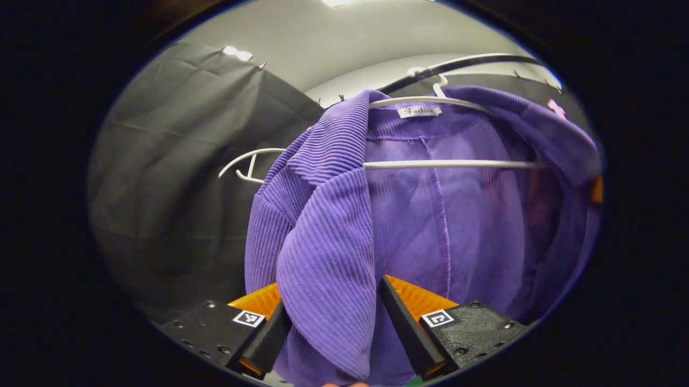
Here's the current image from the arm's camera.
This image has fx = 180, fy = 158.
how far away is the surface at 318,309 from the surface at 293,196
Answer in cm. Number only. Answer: 9.2
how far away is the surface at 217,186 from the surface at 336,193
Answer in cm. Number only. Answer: 56.2
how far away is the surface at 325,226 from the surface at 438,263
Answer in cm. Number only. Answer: 13.0
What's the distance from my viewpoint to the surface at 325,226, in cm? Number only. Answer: 9.1
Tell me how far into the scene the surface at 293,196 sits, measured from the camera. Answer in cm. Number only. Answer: 12.9
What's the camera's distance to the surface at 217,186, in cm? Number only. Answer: 47.0
